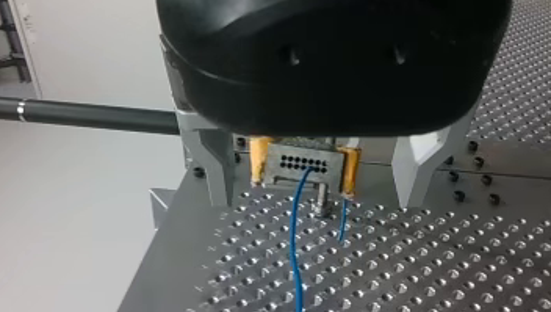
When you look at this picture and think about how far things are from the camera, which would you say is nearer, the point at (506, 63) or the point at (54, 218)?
I'd say the point at (506, 63).
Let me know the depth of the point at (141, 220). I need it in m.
Roughly 1.46m from the viewpoint.
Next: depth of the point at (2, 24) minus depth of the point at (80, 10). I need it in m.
0.32m more distance.
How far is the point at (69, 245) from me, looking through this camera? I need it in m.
About 1.37m.
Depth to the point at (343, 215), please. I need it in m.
It's roughly 0.40m from the lens.
